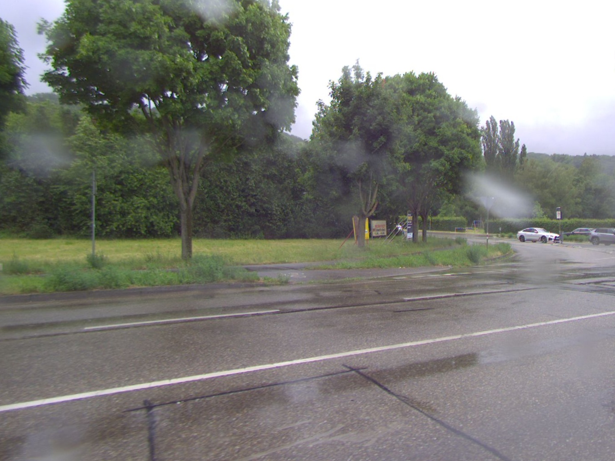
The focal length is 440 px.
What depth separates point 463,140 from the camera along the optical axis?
2727cm

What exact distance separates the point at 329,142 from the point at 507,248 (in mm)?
13654

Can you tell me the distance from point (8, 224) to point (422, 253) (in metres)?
36.7

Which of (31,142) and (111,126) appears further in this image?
(31,142)

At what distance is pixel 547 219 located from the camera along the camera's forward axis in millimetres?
64560

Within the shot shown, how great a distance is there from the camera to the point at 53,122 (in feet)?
150

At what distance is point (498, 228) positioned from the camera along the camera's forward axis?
71953 mm

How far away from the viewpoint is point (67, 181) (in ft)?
137

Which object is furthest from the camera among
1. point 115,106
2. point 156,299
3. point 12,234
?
point 12,234

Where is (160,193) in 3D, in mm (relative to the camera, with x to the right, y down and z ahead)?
(-13810, -3382, 44167)

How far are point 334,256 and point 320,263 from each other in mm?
3505

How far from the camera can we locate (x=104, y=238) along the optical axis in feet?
121

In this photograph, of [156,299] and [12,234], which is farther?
[12,234]

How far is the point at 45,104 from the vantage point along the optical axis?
48.1 meters

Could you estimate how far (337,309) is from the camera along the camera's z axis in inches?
866

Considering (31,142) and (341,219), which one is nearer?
(31,142)

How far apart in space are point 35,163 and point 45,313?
37139mm

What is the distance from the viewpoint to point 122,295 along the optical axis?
407 inches

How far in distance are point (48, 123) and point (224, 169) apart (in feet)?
52.7

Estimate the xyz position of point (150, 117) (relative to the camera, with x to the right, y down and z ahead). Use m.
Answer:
(-6.13, -4.32, 18.38)

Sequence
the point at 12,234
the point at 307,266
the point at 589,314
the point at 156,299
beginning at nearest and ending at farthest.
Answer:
the point at 589,314 < the point at 156,299 < the point at 307,266 < the point at 12,234

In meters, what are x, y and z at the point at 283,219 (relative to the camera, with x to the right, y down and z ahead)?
(-2.41, -1.08, 47.56)

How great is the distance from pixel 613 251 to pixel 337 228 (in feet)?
98.7
